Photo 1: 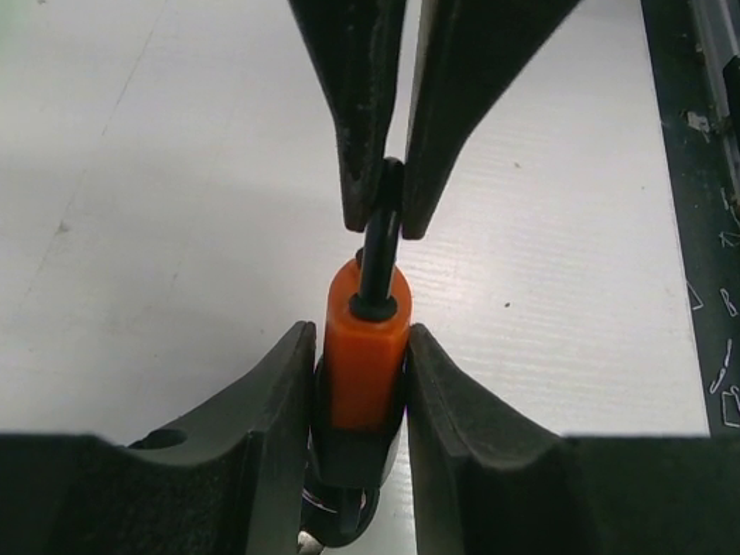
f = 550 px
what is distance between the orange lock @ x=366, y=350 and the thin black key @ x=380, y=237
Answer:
Around 25mm
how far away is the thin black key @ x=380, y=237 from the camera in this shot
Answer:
Around 112mm
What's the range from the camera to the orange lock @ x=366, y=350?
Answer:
Around 119mm
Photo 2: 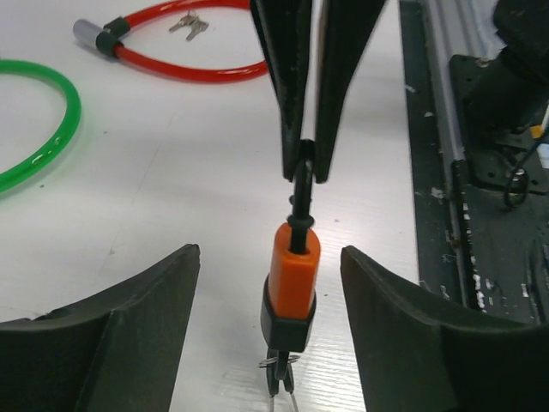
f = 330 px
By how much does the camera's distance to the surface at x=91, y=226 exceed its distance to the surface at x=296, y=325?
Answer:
Around 130mm
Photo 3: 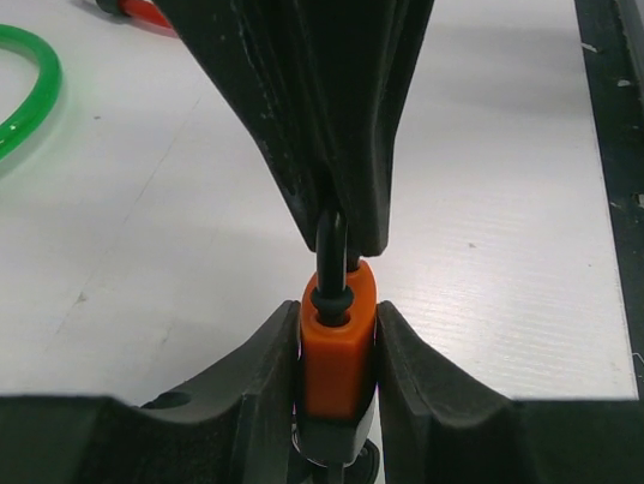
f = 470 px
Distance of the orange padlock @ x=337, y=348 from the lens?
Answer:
Around 112mm
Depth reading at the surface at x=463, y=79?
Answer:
Around 296mm
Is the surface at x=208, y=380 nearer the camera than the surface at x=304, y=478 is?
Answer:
Yes
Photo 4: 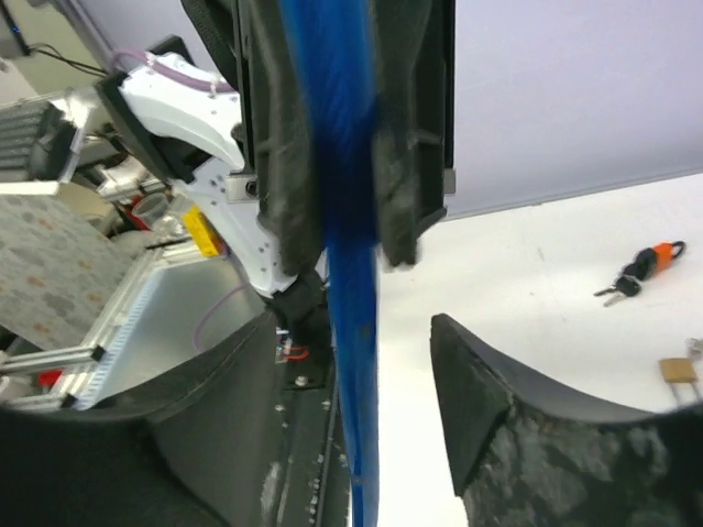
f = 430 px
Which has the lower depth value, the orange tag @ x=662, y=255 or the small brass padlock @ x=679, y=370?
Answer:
The small brass padlock
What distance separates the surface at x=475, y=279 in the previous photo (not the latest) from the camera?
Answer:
Around 208mm
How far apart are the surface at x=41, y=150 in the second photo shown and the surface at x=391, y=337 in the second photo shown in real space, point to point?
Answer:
Around 308mm
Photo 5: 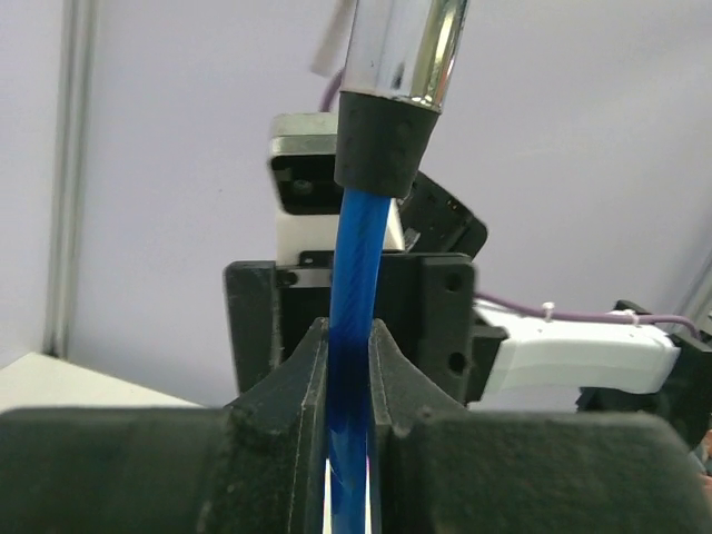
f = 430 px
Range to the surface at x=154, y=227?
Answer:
Around 734mm
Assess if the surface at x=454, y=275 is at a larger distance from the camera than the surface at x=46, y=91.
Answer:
No
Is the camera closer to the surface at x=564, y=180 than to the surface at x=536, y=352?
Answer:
No
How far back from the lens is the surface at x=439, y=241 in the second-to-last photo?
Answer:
Around 772mm
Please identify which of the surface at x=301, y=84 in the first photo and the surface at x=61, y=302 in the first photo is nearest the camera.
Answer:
The surface at x=61, y=302 in the first photo
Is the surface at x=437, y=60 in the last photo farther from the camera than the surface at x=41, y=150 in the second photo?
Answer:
No
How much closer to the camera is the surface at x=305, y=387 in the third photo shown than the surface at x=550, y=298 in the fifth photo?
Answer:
556mm
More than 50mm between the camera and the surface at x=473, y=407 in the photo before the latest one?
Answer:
Yes
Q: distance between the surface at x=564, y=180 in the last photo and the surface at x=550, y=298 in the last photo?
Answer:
Around 182mm
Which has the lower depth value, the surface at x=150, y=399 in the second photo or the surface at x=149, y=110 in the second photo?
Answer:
The surface at x=150, y=399 in the second photo
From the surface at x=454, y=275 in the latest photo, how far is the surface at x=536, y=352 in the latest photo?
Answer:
Around 183mm
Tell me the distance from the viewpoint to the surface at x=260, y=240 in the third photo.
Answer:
Around 227mm
